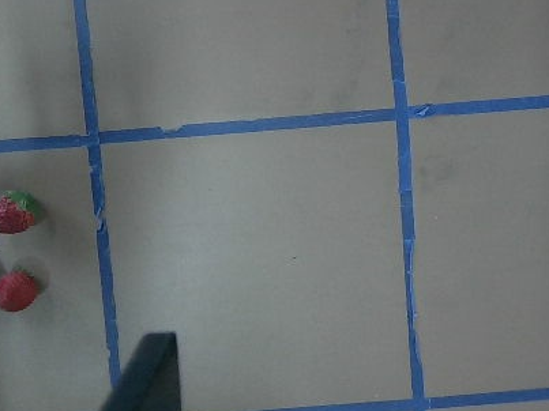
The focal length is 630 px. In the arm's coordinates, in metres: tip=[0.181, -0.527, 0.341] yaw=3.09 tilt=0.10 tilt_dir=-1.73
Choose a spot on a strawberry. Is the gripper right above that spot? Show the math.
Strawberry: pixel (15, 290)
Going straight down, the gripper lands at: (335, 188)
Error right in the picture ≈ -0.246 m
Error up in the picture ≈ -0.070 m
Picture right, in the arm's axes = (cos(yaw), sin(yaw)) = (cos(3.09), sin(3.09)) = (-0.999, 0.052)
Picture up, in the arm's axes = (-sin(yaw), cos(yaw)) = (-0.052, -0.999)
Move = error right · picture right + error up · picture up = -0.246 · (-0.999, 0.052) + (-0.070) · (-0.052, -0.999) = (0.249, 0.057) m
Goal = tip + move = (0.181, -0.527) + (0.249, 0.057) = (0.430, -0.470) m
Distance to move = √(0.249² + 0.057²) = 0.255 m
Lined up (within 0.02 m)? 0.255 ≥ 0.02, so no
